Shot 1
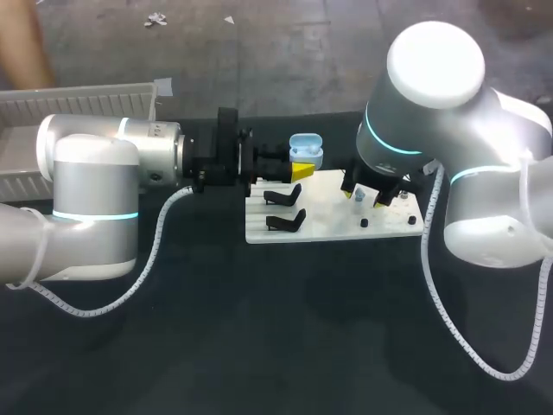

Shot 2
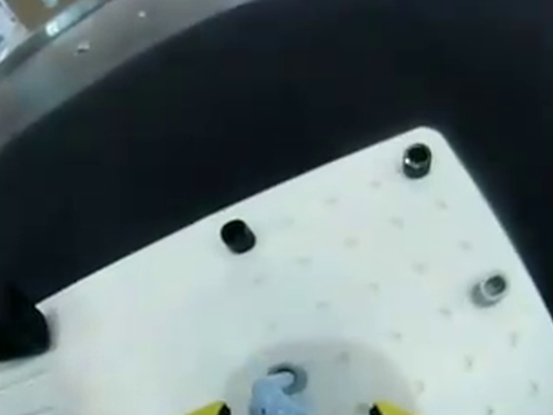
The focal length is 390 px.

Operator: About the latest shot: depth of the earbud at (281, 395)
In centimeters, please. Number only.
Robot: 10.5
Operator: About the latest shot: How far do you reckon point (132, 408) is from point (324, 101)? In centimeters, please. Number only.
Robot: 17.1
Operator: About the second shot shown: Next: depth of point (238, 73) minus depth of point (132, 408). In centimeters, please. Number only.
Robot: 8.7
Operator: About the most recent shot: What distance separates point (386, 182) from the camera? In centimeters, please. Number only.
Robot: 15.6
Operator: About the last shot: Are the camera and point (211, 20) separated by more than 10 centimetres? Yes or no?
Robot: yes
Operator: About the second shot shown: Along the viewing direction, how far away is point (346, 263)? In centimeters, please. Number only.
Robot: 14.4
